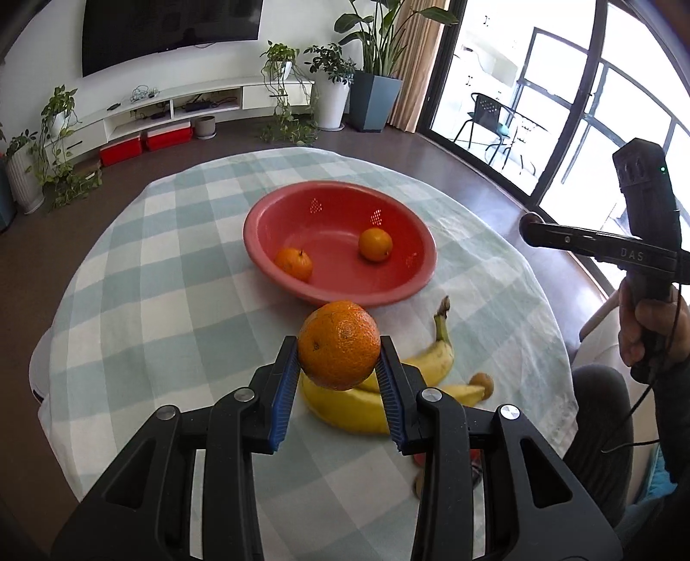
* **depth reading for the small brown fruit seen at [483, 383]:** 21.1cm
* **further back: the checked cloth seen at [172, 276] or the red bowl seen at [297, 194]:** The red bowl
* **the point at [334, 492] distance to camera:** 15.4cm
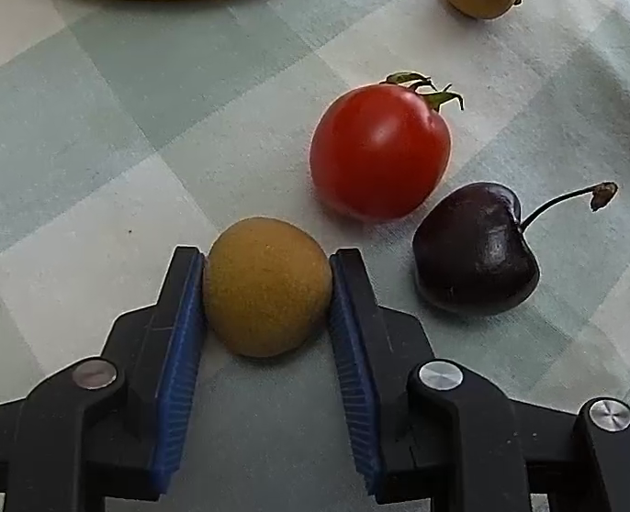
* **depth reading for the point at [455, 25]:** 16.6cm
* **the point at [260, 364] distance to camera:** 12.7cm
